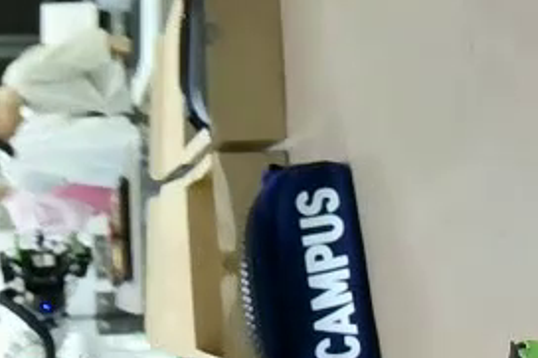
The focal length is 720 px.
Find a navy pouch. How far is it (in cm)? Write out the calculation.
Position in the image: (303, 268)
Opposite edges: (245, 319), (370, 299)
Size in the image = sqrt((370 - 245)^2 + (319 - 299)^2) = 127 px
Actual size ≈ 10.5 cm
Depth = focal length * actual size / size in the image = 720 * 10.5 / 127 = 59.5 cm
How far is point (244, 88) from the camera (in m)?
0.787
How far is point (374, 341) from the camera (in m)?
0.574
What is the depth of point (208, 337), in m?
0.918
